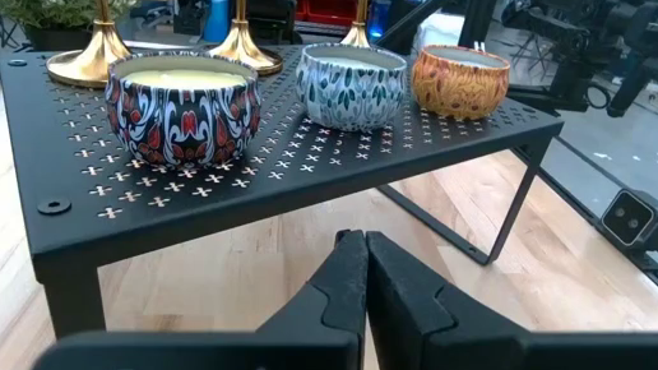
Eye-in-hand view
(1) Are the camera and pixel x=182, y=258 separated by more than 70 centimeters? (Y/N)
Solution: N
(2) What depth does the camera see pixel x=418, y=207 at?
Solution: Around 42.8 centimeters
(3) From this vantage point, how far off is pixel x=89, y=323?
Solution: Around 14.1 centimeters
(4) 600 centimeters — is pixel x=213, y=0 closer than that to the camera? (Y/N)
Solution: Y
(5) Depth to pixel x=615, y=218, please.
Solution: Around 41.4 centimeters
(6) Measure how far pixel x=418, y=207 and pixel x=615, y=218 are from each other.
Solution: Around 19.8 centimeters
